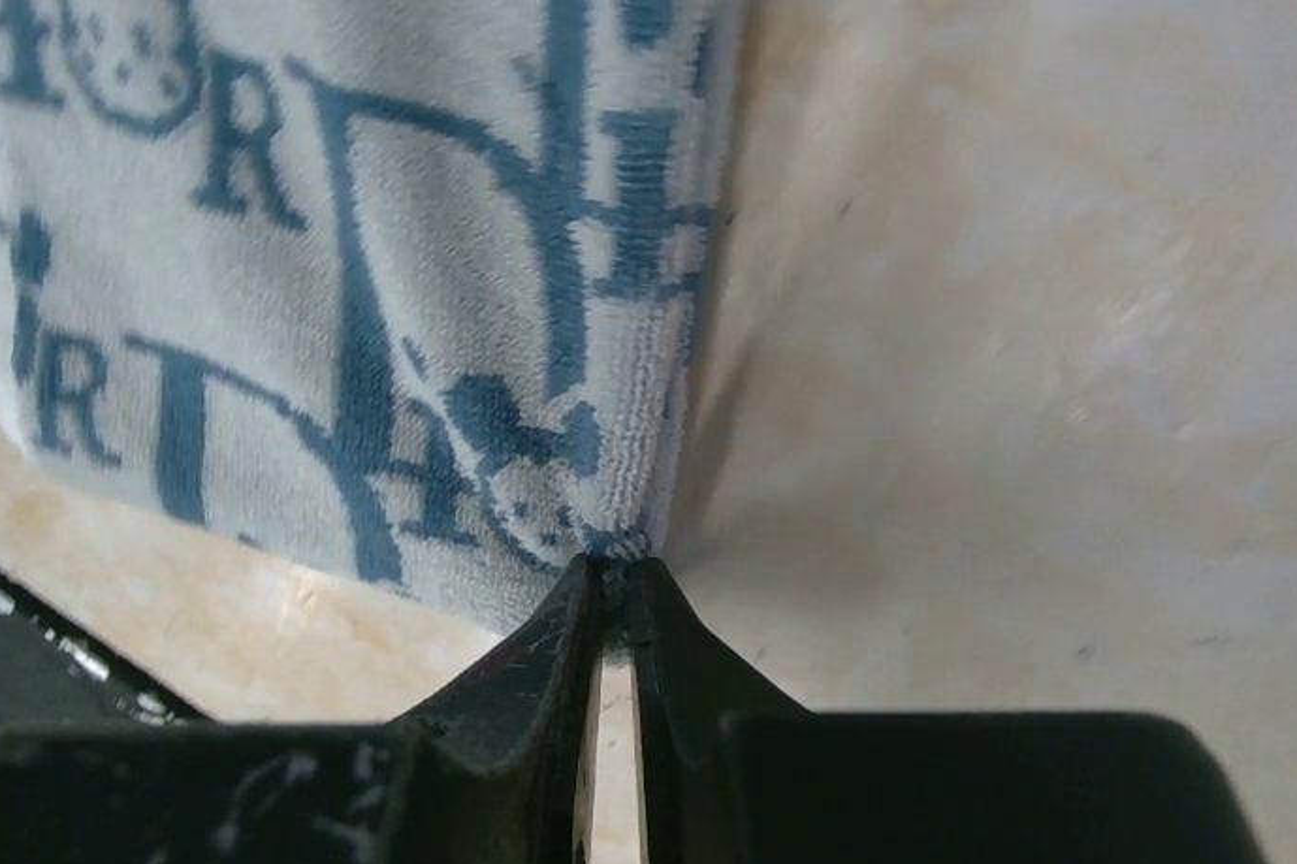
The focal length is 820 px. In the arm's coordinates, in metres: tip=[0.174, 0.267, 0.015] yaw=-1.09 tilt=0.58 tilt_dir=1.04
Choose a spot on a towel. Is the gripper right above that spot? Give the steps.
Towel: pixel (345, 208)
Spot straight below the gripper: (632, 554)
Gap right in the image ≈ -0.045 m
Gap up in the image ≈ 0.062 m
Image right, in the arm's axes = (cos(yaw), sin(yaw)) = (cos(-1.09), sin(-1.09)) = (0.462, -0.887)
Image up, in the arm's axes = (-sin(yaw), cos(yaw)) = (0.887, 0.462)
Move = gap right · image right + gap up · image up = -0.045 · (0.462, -0.887) + 0.062 · (0.887, 0.462) = (0.034, 0.069) m
Target = tip + move = (0.174, 0.267) + (0.034, 0.069) = (0.208, 0.336) m
Distance to move = √(0.034² + 0.069²) = 0.077 m
Lined up (within 0.02 m)? 0.077 ≥ 0.02, so no
